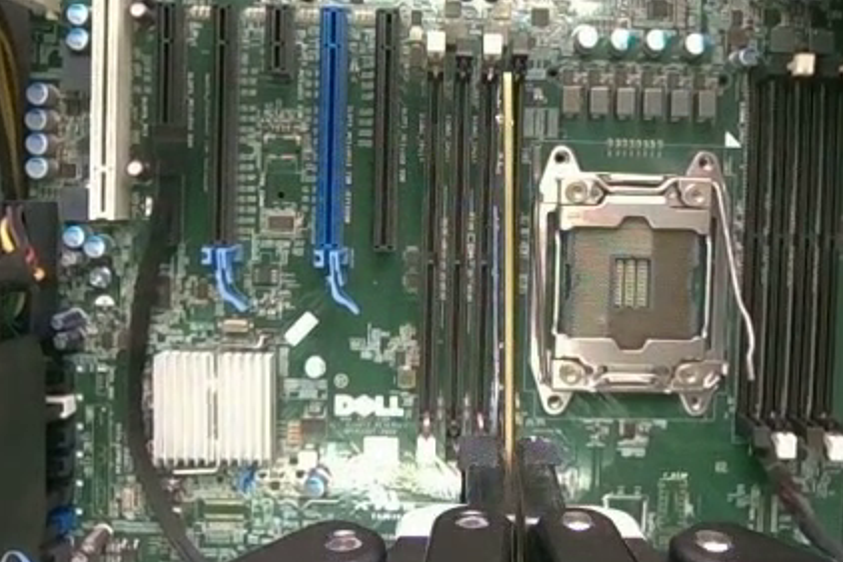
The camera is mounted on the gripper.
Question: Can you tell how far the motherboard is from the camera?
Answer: 12.0 inches

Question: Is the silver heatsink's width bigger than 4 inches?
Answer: No

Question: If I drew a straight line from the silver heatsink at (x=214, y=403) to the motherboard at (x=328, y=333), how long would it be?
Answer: 2.0 inches

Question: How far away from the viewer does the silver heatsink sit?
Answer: 11.7 inches

